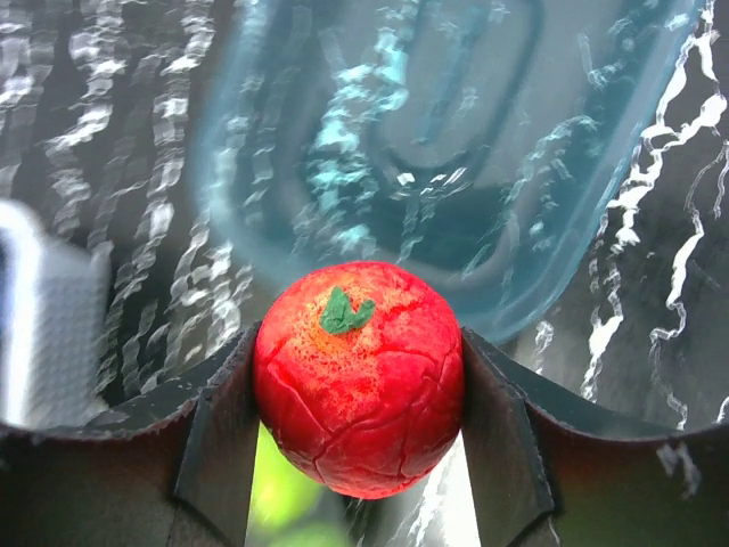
1. Hey, which is nearer the camera, the surface at (262, 234) or the surface at (383, 402)?
The surface at (383, 402)
2. Am I right that the surface at (419, 463) is closer to the camera than the surface at (597, 250), or not? Return a boolean.
True
3. The surface at (379, 37) is how far from the camera? (in cm)
35.1 centimetres
4. Quick one: depth of the surface at (112, 388)? (in cm)
40.5 centimetres
5. How much distance separates the camera from the surface at (73, 129)? (in cm)
42.7 centimetres
6. What's the distance between the surface at (383, 402) and the surface at (112, 388)? (in cm)
38.5 centimetres
